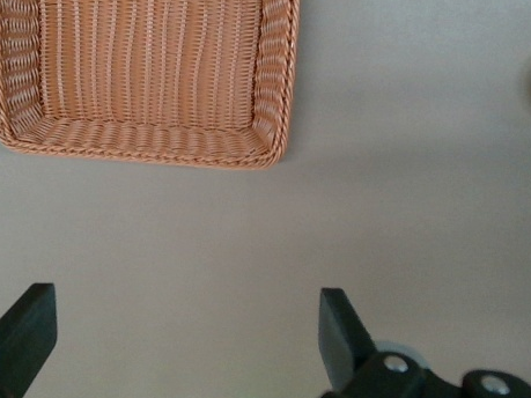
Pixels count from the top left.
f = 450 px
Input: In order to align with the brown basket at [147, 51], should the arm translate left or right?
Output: left
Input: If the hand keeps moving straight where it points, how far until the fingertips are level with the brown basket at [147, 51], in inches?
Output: 16 inches
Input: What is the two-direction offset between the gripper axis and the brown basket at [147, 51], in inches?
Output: left by 3 inches, up by 6 inches
